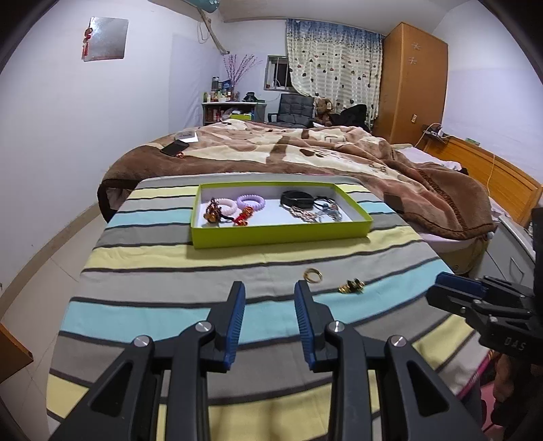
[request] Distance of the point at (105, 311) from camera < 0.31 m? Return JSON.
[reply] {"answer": true}
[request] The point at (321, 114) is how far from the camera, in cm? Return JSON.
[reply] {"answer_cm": 222.7}
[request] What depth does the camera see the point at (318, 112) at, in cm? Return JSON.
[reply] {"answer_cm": 224.0}
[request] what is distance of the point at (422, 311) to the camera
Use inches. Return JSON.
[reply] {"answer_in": 7.8}
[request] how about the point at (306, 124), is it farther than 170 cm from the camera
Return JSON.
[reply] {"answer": true}
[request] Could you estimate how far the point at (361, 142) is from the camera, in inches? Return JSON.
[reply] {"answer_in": 47.7}
